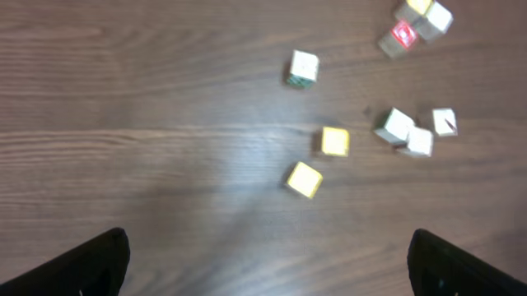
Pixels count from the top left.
A person facing the same way as the camera: which side of the cream cube at (396,123) is the block at (305,180) on for them, right or left? Left.
Which half of a non-mirrored copy of this photo contains the cream cube at (396,123), right or left? Right.
A curtain is lowered over the photo from its top edge. Which of the block at (305,180) or the cream cube at (396,123) gets covered first? The cream cube.
